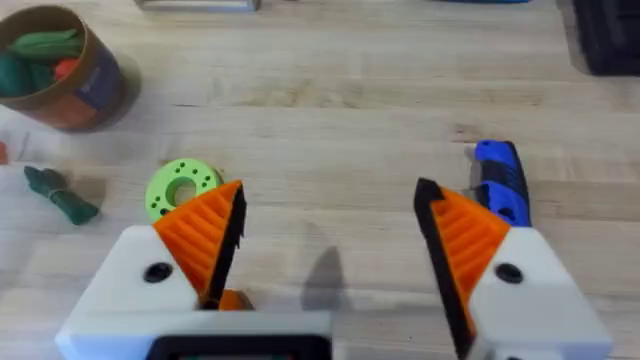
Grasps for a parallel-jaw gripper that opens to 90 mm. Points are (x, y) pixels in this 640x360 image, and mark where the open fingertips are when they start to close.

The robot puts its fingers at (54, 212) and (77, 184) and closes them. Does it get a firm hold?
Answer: Yes

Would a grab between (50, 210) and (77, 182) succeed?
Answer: Yes

